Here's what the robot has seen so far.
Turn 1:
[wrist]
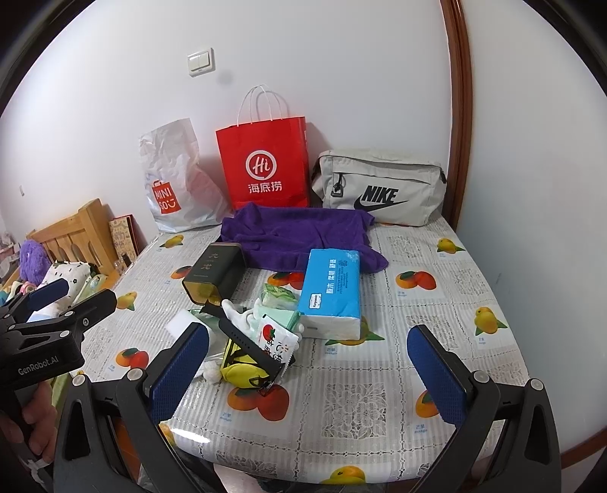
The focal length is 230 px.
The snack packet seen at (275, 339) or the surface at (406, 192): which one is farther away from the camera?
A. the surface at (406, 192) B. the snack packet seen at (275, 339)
A. the surface at (406, 192)
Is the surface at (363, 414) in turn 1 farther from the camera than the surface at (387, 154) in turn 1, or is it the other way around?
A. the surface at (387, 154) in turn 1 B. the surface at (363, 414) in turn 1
A. the surface at (387, 154) in turn 1
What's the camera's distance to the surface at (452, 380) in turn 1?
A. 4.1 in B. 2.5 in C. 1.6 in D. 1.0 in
B. 2.5 in
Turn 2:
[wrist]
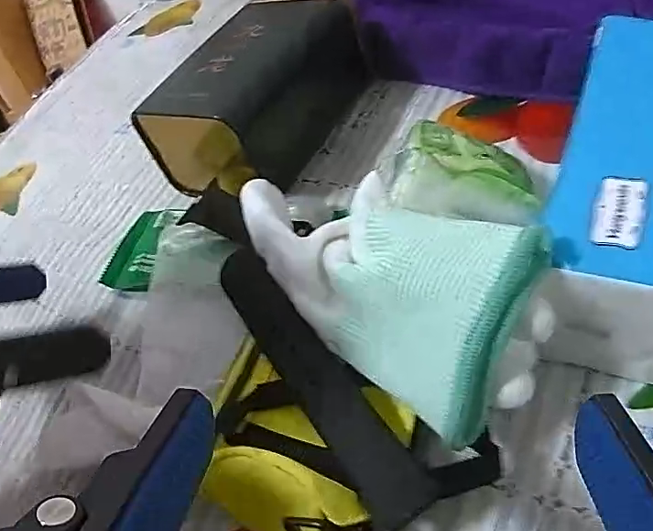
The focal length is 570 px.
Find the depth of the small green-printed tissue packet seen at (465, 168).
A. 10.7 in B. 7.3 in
B. 7.3 in
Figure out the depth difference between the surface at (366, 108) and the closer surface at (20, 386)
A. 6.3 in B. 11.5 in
A. 6.3 in
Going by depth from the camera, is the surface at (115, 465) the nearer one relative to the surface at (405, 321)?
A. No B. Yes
B. Yes
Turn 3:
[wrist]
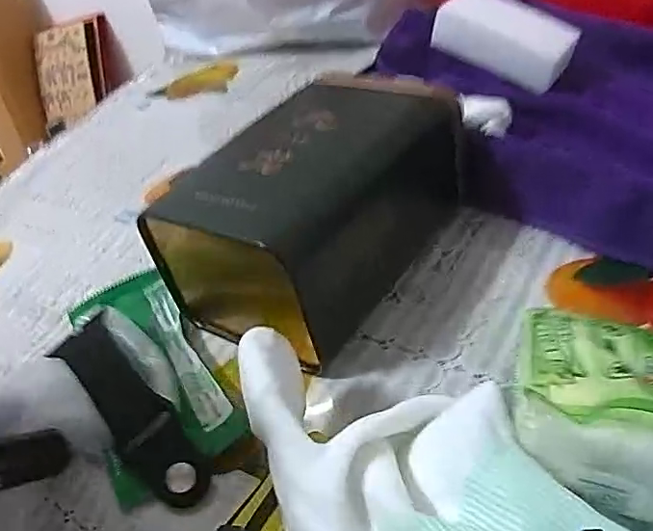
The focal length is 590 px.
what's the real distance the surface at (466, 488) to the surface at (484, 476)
0.2 in
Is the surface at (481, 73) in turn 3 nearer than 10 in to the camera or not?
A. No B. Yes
A. No
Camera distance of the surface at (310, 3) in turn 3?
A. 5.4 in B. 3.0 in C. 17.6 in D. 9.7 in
C. 17.6 in
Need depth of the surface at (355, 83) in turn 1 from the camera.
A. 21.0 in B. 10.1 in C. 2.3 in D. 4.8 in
A. 21.0 in
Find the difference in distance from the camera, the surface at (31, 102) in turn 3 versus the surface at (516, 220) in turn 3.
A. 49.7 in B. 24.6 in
B. 24.6 in
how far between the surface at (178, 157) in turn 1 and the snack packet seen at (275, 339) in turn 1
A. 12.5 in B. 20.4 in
B. 20.4 in
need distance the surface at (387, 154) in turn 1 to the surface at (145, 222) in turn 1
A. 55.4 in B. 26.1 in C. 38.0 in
C. 38.0 in
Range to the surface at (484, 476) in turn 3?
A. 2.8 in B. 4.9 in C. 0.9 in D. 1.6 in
B. 4.9 in
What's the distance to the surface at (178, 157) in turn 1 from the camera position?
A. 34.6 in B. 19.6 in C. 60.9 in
B. 19.6 in
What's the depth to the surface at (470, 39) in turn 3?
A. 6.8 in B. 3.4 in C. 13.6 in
C. 13.6 in
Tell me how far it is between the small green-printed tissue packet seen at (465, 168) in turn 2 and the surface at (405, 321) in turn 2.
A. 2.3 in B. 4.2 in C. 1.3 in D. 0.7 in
A. 2.3 in
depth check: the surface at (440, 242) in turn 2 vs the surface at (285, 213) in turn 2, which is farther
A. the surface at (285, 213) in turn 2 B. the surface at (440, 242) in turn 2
A. the surface at (285, 213) in turn 2
